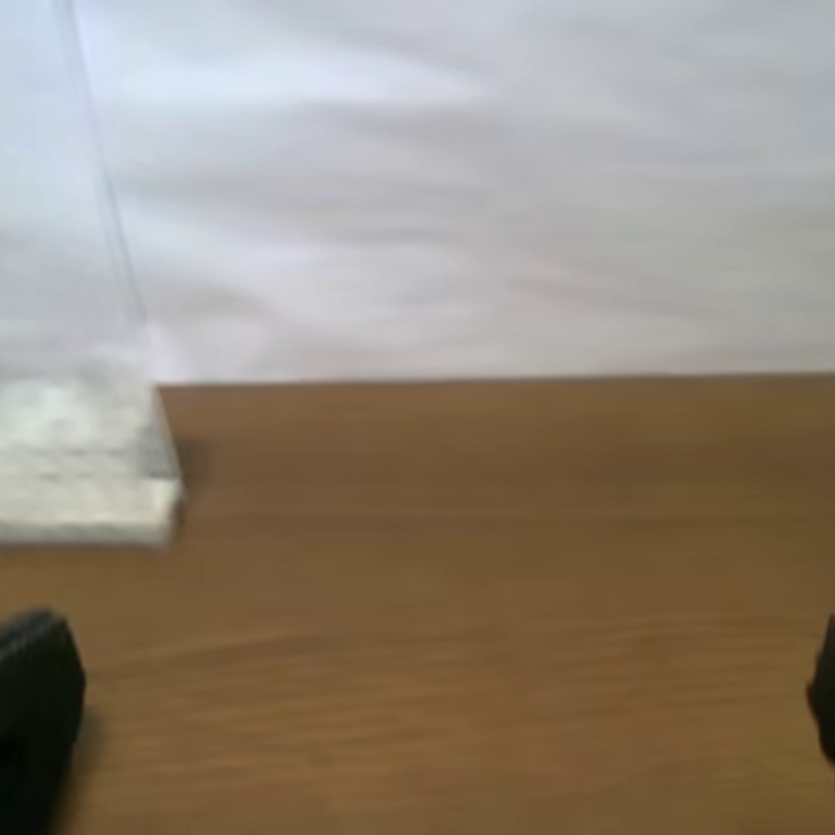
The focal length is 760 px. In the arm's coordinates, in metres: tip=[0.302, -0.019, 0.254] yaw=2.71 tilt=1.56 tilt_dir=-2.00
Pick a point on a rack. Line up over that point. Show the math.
Rack: pixel (1, 460)
Spot straight below the gripper: below the picture
Offset right in the picture ≈ -0.276 m
Offset up in the picture ≈ 0.266 m
Picture right, in the arm's axes = (cos(yaw), sin(yaw)) = (cos(2.71), sin(2.71)) = (-0.908, 0.418)
Picture up, in the arm's axes = (-sin(yaw), cos(yaw)) = (-0.418, -0.908)
Move = offset right · picture right + offset up · picture up = -0.276 · (-0.908, 0.418) + 0.266 · (-0.418, -0.908) = (0.139, -0.357) m
New position = tip + move = (0.302, -0.019) + (0.139, -0.357) = (0.441, -0.376) m
Distance to move = √(0.139² + (-0.357)²) = 0.383 m
Lined up to begin with (within 0.02 m)? 0.383 ≥ 0.02, so no
